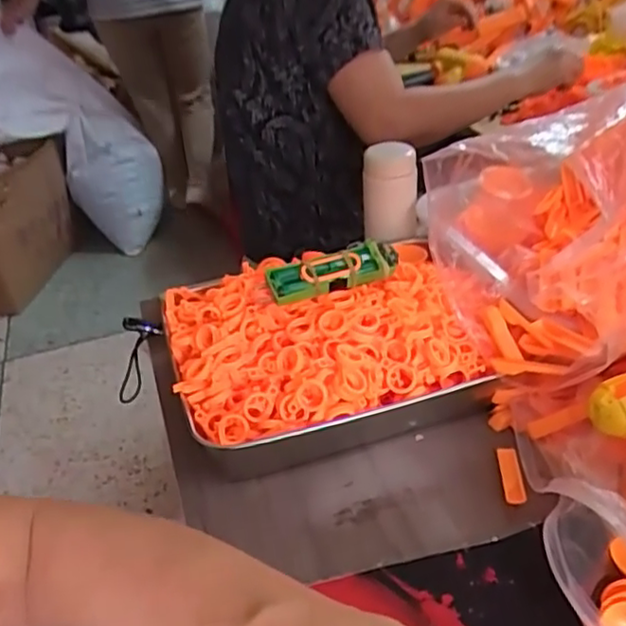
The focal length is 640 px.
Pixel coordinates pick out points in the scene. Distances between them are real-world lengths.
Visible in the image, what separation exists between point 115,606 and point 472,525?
26.6 cm

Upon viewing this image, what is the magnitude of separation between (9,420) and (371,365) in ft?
4.442

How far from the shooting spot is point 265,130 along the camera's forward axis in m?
1.121

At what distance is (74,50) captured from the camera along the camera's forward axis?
81.12 inches

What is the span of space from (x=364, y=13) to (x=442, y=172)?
0.667 meters

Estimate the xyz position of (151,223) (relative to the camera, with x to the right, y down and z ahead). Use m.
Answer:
(-0.525, -0.286, 2.125)

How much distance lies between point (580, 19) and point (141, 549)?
5.096ft

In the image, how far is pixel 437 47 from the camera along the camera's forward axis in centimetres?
140.8

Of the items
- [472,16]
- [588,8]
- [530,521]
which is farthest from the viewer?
[588,8]

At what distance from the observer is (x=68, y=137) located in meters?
1.895

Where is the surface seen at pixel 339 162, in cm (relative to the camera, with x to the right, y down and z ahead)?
(4.7, -26.1, 113.8)

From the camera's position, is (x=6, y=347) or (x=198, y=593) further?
(x=6, y=347)

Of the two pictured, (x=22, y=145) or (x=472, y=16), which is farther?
(x=22, y=145)

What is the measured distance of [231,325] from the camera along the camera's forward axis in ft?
1.729

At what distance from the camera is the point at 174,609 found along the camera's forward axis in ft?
0.891

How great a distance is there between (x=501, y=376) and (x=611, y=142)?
0.620 feet

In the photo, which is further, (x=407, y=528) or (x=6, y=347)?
(x=6, y=347)

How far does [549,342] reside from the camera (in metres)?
0.490

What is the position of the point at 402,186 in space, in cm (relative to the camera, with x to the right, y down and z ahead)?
(9.5, -13.4, 69.1)

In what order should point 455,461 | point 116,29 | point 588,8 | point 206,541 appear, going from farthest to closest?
point 116,29 → point 588,8 → point 455,461 → point 206,541

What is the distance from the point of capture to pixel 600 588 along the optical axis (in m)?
0.374

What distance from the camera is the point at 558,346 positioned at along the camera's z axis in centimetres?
48.7

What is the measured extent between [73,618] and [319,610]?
0.400ft
